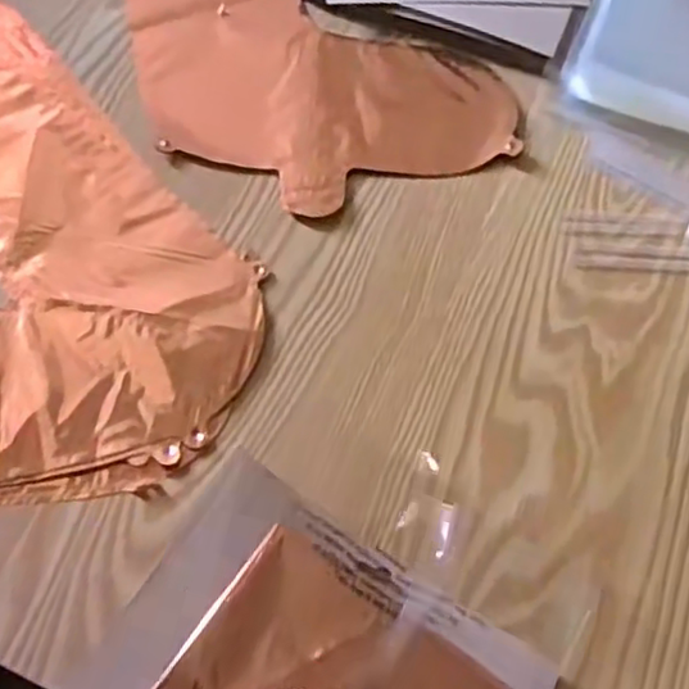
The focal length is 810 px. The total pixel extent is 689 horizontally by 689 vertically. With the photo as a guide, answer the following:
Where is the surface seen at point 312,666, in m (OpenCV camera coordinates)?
(-0.016, 0.155, 0.382)

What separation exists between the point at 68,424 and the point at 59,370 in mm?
33

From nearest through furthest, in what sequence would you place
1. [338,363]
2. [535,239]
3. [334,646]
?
[334,646] → [338,363] → [535,239]

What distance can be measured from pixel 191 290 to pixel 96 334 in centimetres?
6.3

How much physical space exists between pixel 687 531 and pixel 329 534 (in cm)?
20.0

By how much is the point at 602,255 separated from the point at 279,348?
0.220 m

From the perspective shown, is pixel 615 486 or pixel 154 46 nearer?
pixel 615 486

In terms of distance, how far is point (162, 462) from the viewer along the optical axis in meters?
0.441

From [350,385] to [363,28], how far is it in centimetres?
29.4

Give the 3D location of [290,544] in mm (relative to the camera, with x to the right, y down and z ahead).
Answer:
(-29, 103, 409)

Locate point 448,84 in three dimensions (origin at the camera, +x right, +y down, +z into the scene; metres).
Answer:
(0.073, -0.187, 0.589)

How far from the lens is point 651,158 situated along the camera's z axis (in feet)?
1.894

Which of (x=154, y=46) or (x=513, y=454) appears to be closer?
(x=513, y=454)

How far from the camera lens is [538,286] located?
516mm

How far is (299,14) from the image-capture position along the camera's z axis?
2.009ft

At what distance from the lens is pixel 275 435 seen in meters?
0.452

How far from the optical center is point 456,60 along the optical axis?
23.60 inches

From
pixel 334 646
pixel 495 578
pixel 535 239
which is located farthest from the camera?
pixel 535 239

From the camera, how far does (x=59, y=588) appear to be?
40.7 centimetres

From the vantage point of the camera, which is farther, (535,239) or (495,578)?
(535,239)

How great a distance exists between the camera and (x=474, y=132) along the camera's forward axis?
57.1 centimetres

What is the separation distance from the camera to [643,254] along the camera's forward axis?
0.537 metres

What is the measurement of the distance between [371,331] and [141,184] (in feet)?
0.602
